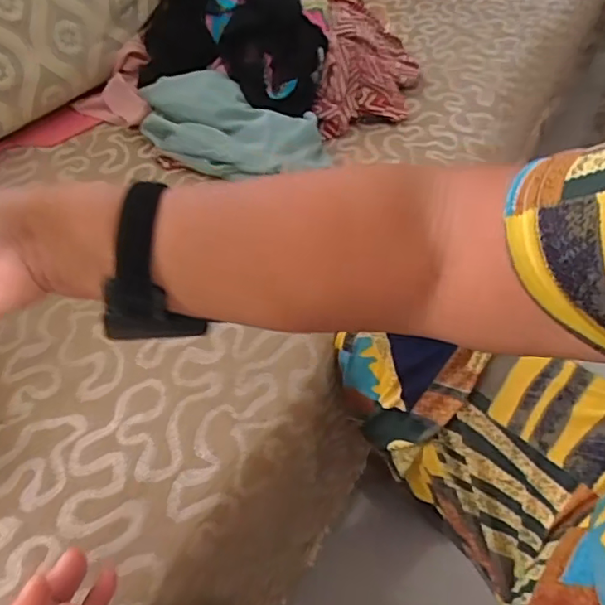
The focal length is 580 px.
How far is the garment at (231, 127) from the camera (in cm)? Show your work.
Edges: (142, 87), (319, 167)
Real size ~ 23.4 cm
Apparent size = sqrt((319 - 142)**2 + (167 - 87)**2) = 194 px
Distance = focal length * real size / apparent size = 580 * 23.4 / 194 = 70.0 cm
